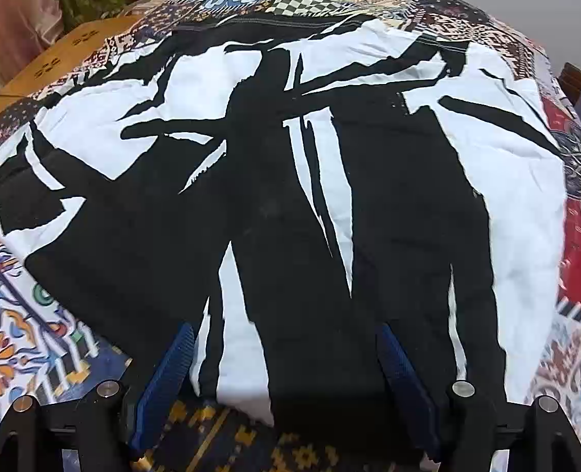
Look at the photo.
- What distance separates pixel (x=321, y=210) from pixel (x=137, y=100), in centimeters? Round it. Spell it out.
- Seventeen centimetres.
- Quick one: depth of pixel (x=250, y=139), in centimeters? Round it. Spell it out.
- Seventeen centimetres.
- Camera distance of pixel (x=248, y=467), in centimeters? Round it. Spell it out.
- Nine centimetres.
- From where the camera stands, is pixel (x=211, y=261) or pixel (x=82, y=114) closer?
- Pixel (x=211, y=261).
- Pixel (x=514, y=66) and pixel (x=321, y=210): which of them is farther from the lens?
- Pixel (x=514, y=66).
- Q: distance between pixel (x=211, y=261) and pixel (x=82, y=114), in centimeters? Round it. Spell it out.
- Nineteen centimetres.
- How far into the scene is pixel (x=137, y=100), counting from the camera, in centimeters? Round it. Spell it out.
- Twenty centimetres.
